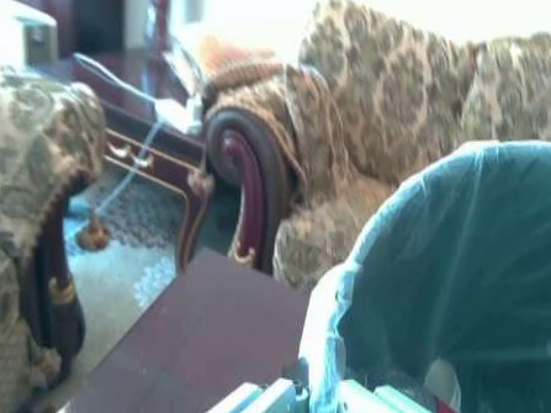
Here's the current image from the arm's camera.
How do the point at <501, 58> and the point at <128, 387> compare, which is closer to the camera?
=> the point at <128, 387>
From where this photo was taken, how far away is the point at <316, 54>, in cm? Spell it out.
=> one hundred seventy-six centimetres
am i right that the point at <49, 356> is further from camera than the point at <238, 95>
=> nope
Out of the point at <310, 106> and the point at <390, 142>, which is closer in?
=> the point at <310, 106>
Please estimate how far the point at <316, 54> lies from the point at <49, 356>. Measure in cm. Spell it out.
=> one hundred thirty-one centimetres
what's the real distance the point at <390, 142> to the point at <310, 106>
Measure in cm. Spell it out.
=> forty-eight centimetres
